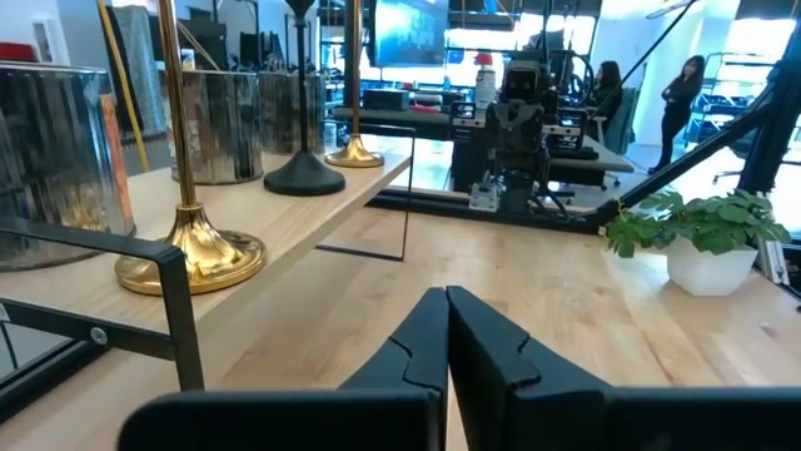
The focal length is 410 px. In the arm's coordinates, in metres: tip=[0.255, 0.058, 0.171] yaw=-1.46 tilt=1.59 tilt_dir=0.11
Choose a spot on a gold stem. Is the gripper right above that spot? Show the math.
Gold stem: pixel (163, 19)
Where the gripper would land: below the image
Offset right in the image ≈ -0.109 m
Offset up in the image ≈ 0.080 m
Image right, in the arm's axes = (cos(yaw), sin(yaw)) = (cos(-1.46), sin(-1.46)) = (0.111, -0.994)
Image up, in the arm's axes = (-sin(yaw), cos(yaw)) = (0.994, 0.111)
Move = offset right * image right + offset up * image up = -0.109 * (0.111, -0.994) + 0.080 * (0.994, 0.111) = (0.067, 0.117) m
New position = tip + move = (0.255, 0.058) + (0.067, 0.117) = (0.322, 0.175) m
Length of the move = sqrt(0.067^2 + 0.117^2) = 0.135 m
Lined up (within 0.02 m)? 0.135 >= 0.02, so no
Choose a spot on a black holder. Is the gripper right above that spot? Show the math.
Black holder: pixel (304, 177)
Where the gripper would land: below the image
Offset right in the image ≈ -0.090 m
Offset up in the image ≈ 0.226 m
Image right, in the arm's axes = (cos(yaw), sin(yaw)) = (cos(-1.46), sin(-1.46)) = (0.111, -0.994)
Image up, in the arm's axes = (-sin(yaw), cos(yaw)) = (0.994, 0.111)
Move = offset right * image right + offset up * image up = -0.090 * (0.111, -0.994) + 0.226 * (0.994, 0.111) = (0.215, 0.115) m
New position = tip + move = (0.255, 0.058) + (0.215, 0.115) = (0.470, 0.173) m
Length of the move = sqrt(0.215^2 + 0.115^2) = 0.244 m
Lined up (within 0.02 m)? 0.244 >= 0.02, so no
